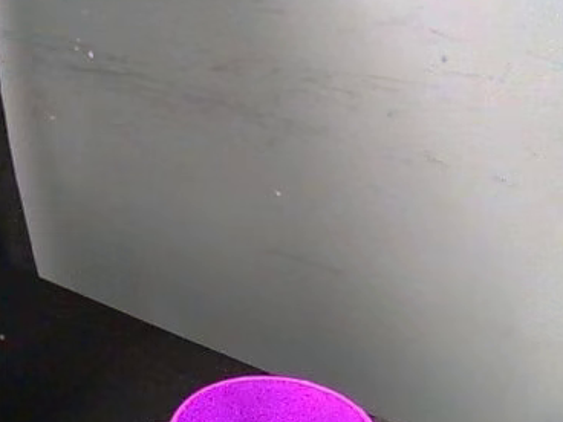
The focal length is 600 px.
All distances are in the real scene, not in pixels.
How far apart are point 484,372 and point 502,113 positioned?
1.085ft

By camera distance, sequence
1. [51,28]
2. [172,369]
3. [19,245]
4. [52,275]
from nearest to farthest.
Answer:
[172,369], [51,28], [19,245], [52,275]

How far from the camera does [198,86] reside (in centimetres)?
81.0

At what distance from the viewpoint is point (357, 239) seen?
2.592 ft

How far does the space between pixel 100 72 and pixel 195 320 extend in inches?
16.32

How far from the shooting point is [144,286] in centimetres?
99.2

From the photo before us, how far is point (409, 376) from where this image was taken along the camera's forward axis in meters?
0.83

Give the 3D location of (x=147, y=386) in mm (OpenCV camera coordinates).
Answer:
(-115, 151, 508)

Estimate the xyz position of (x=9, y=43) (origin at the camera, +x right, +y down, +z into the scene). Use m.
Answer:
(-0.432, -0.267, 0.925)

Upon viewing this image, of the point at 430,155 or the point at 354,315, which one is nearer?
the point at 430,155

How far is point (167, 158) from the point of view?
87.2 centimetres

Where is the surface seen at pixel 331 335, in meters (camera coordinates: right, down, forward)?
(0.069, 0.178, 0.863)

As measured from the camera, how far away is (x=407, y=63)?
27.07 inches

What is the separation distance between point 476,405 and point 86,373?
52.9cm

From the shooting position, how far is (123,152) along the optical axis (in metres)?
0.91

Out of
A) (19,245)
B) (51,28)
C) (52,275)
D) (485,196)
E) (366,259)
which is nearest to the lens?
(485,196)

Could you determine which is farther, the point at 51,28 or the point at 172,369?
the point at 51,28

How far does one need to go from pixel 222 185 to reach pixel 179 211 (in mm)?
93

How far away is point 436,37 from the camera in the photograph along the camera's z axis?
0.67m

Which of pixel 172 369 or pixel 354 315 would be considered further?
pixel 354 315

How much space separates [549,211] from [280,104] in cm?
33.4

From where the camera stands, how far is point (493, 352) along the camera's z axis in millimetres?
768

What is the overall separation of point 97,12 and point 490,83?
0.53 m
